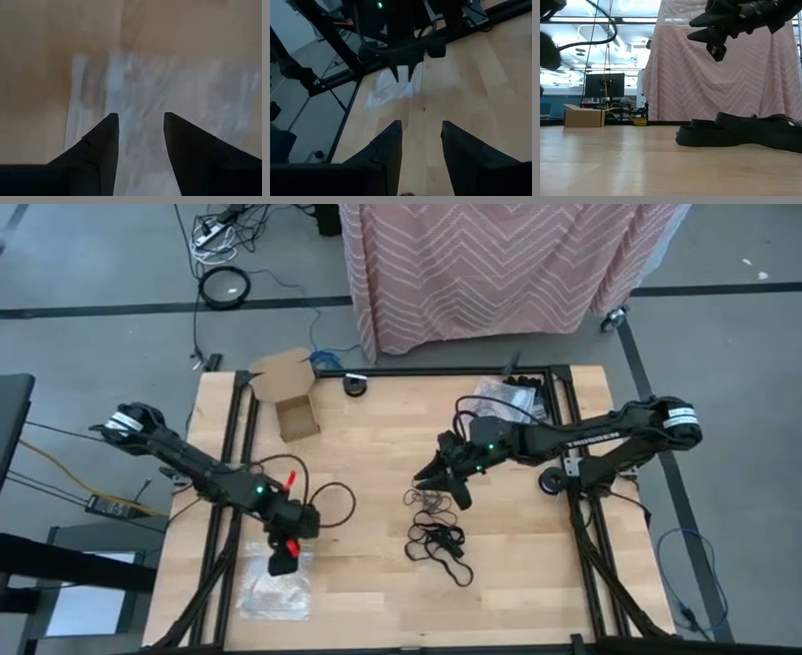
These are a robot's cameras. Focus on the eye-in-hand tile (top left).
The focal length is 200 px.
Operator: Is the bag at pixel column 172, row 96 within 1 centimetre of the gripper's line of approach?
Robot: no
Operator: How far forward until the jaws are level with the bag at pixel column 172, row 96?
Robot: 4.5 centimetres
